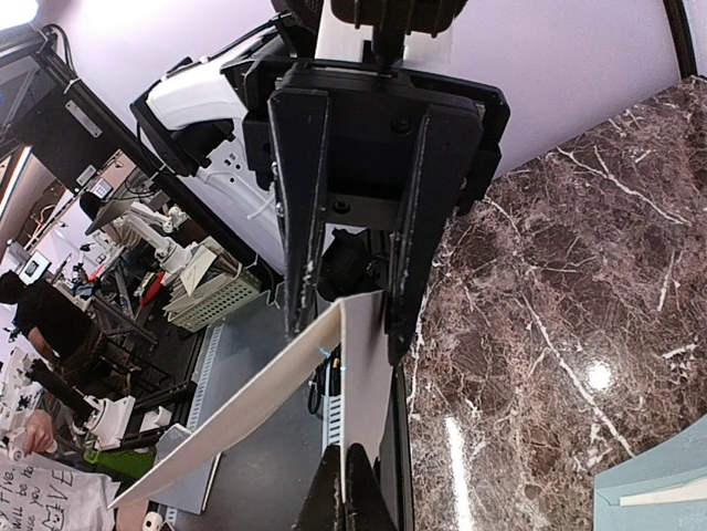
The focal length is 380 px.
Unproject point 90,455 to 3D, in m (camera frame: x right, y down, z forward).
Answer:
(-1.615, 1.203, 1.838)

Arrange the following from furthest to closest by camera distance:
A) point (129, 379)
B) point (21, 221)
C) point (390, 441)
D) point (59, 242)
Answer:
point (21, 221) > point (59, 242) > point (129, 379) > point (390, 441)

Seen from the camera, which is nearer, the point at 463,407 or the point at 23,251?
the point at 463,407

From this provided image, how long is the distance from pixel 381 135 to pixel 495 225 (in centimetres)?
48.2

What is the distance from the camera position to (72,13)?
0.448m

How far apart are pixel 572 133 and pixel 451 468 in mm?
595

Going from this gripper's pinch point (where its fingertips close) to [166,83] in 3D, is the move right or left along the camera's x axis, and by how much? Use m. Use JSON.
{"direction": "left", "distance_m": 0.186}

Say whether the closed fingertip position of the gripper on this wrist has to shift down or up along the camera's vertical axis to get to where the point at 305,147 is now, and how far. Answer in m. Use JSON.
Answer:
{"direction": "up", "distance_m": 0.087}

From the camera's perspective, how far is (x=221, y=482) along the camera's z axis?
21.13 inches

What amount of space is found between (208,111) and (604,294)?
0.461 meters

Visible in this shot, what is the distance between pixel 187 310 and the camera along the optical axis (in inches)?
34.34

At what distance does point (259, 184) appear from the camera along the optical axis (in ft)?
0.557

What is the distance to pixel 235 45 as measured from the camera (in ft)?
0.935

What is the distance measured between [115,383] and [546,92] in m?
3.001

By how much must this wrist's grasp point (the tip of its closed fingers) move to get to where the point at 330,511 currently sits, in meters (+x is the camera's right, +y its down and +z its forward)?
(-0.003, -0.004, -0.030)

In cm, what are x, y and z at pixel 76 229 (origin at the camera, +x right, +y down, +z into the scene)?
(-268.1, -37.0, 315.9)

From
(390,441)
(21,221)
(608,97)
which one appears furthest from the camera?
(21,221)

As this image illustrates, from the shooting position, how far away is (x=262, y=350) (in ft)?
2.335

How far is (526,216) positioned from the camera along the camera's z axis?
1.703 ft

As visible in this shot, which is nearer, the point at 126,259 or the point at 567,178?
the point at 567,178

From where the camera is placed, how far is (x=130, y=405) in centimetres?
85.2

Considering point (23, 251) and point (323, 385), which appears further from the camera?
point (23, 251)

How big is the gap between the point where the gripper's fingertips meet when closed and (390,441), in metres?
0.369

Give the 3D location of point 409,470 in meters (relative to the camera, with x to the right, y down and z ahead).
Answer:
(0.075, 0.230, 0.381)

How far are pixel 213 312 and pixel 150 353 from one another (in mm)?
2716

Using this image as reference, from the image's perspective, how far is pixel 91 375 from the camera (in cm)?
224.0

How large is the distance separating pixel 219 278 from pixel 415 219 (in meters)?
0.759
